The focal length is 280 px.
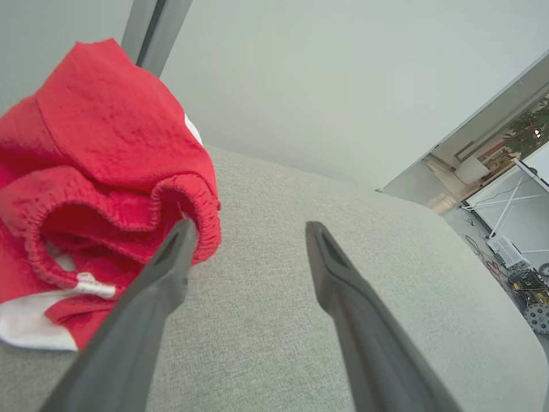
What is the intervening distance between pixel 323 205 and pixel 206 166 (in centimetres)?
29.0

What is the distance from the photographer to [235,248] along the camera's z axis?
256mm

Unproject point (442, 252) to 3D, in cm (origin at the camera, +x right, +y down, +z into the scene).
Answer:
(34.5, 9.7, 61.9)

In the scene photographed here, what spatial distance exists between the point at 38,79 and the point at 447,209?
3.38 metres

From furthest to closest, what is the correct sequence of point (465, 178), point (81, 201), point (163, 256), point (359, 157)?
point (465, 178)
point (359, 157)
point (81, 201)
point (163, 256)

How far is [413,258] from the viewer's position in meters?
0.50

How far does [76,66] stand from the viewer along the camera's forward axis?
0.494ft

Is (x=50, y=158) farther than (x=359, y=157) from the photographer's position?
No

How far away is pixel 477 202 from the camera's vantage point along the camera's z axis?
3.28 meters

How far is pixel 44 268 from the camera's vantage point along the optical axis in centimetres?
11.5

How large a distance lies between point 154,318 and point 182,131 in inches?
5.02

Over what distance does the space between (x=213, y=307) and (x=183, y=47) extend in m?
0.48

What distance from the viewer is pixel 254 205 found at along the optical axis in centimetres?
32.1

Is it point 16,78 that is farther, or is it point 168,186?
point 16,78

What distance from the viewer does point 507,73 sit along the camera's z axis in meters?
0.91

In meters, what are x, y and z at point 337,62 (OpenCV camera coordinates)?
(0.141, -0.322, 0.646)

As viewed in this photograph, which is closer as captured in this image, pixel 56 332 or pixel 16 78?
pixel 56 332

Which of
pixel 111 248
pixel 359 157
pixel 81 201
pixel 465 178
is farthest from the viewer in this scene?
pixel 465 178

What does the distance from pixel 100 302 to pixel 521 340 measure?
774 millimetres

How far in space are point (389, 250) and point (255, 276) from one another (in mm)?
283

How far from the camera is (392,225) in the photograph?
551 mm

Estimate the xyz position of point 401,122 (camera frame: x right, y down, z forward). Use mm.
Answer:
(384, -254, 903)

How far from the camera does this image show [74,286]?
12.4 cm
